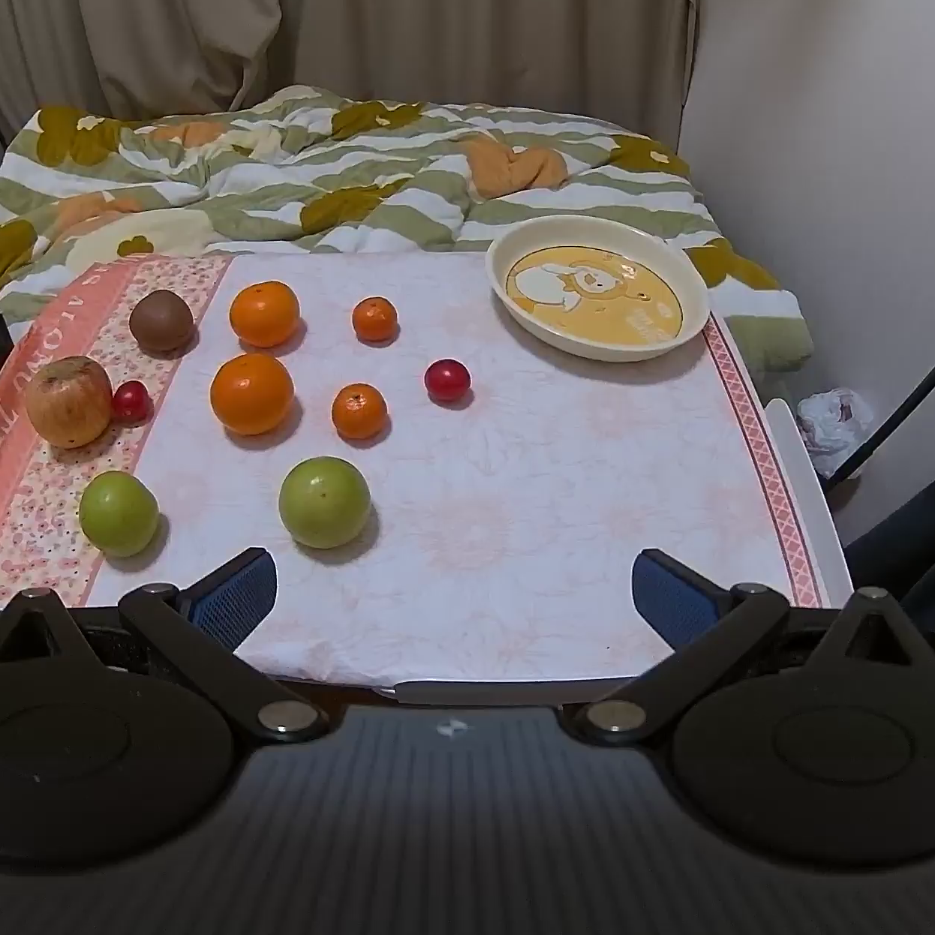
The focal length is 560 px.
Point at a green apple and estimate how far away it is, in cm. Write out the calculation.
Pixel: (323, 496)
Endpoints: (278, 503), (370, 503)
Span in pixels = 370 - 278 = 92 px
Real span: about 5.2 cm
Depth = focal length * real span / span in pixels = 560 * 5.2 / 92 = 31.7 cm
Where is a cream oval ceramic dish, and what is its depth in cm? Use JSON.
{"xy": [598, 290], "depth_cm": 48.8}
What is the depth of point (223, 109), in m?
1.320
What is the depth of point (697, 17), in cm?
105.5
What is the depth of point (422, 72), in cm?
134.8
